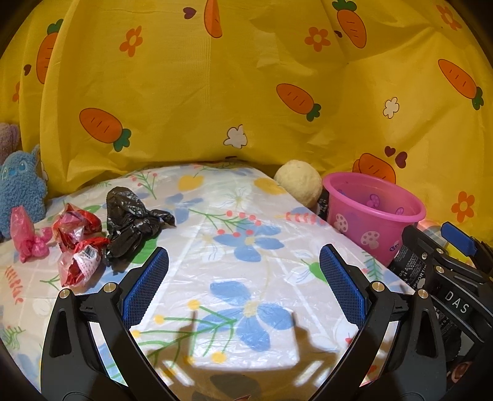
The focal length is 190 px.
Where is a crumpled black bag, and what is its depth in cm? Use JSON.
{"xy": [131, 222], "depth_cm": 24.8}
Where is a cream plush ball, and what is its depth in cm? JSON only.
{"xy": [297, 185], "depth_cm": 47.4}
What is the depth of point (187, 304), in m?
0.181
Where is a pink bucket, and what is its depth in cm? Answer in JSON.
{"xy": [374, 219], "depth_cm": 24.4}
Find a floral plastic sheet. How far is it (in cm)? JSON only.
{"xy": [246, 216], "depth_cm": 33.5}
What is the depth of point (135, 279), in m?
0.073
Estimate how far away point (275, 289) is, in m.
0.209
